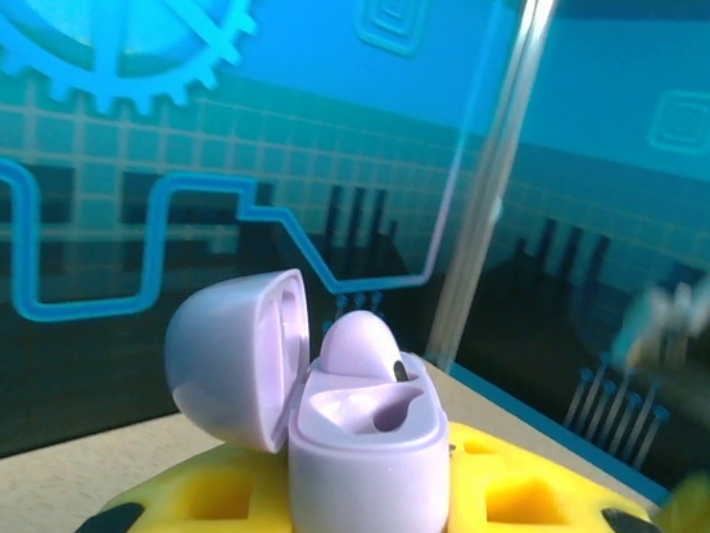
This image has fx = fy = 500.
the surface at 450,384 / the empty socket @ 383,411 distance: 0.800m
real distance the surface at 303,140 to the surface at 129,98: 0.205m
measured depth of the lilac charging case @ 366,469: 0.053m
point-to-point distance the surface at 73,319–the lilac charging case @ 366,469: 0.529m
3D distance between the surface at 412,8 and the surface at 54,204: 0.488m
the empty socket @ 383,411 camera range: 0.069m
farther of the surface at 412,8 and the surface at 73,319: the surface at 412,8
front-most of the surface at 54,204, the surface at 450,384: the surface at 54,204
